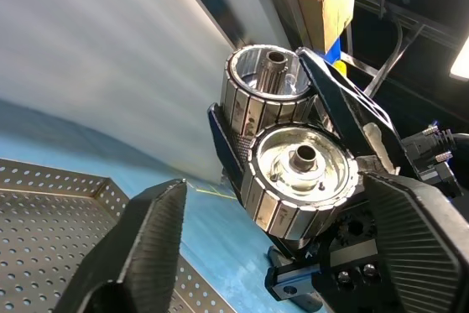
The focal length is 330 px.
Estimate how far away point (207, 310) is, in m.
0.404
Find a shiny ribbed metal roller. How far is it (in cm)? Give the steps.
Position in the image: (299, 175)
Edge pixels: (260, 226), (327, 133)
Span in pixels = sqrt((327 - 260)^2 + (226 - 133)^2) = 115 px
Physical span ≈ 3.9 cm
Depth = focal length * physical span / span in pixels = 330 * 3.9 / 115 = 11.2 cm
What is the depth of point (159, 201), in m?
0.088
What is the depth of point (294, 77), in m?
0.119
